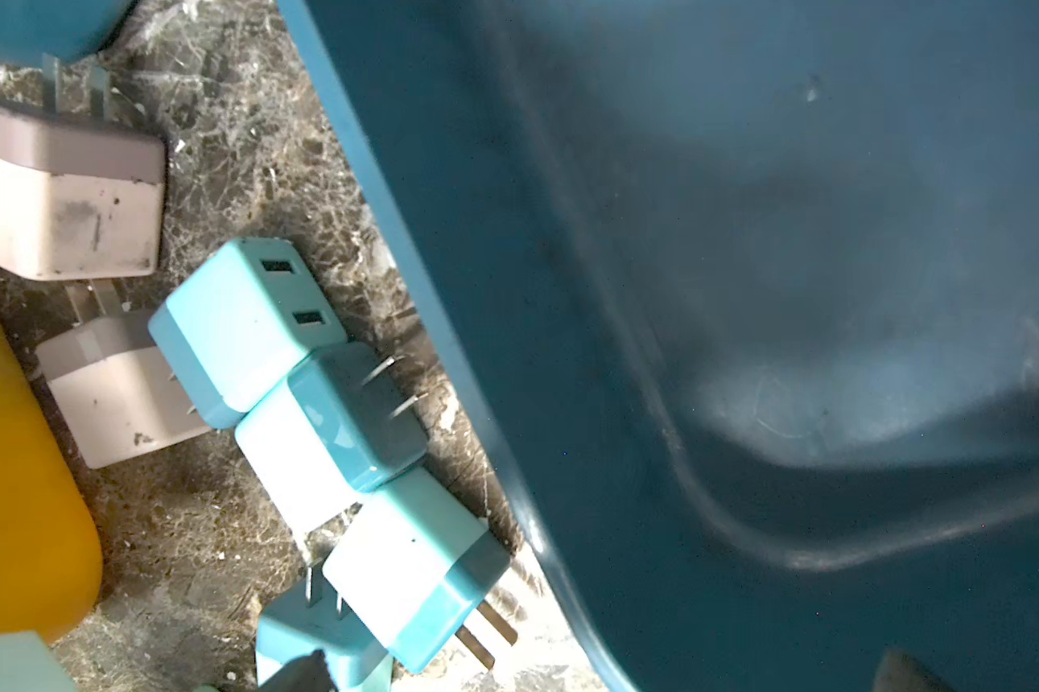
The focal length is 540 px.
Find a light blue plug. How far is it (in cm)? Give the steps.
Pixel: (238, 324)
Edge pixels: (199, 267), (282, 377)
Span in pixels = sqrt((282 - 199)^2 + (377 - 267)^2) = 138 px
Real span: about 4.0 cm
Distance from the camera = focal length * real span / span in pixels = 540 * 4.0 / 138 = 15.7 cm
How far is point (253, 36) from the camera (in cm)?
17.4
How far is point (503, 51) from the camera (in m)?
0.147
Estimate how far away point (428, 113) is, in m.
0.115
